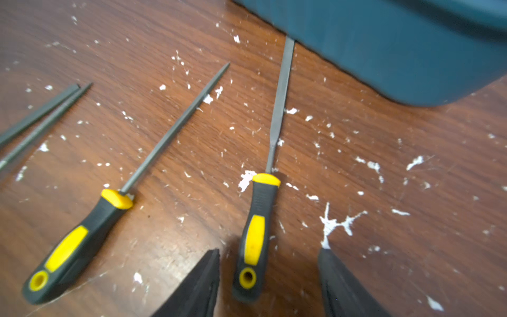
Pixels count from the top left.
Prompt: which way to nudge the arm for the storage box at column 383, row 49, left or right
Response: right

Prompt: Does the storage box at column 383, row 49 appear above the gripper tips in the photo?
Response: yes

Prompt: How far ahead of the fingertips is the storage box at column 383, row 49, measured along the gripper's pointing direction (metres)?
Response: 0.054 metres

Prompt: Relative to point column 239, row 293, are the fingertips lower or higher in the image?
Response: higher

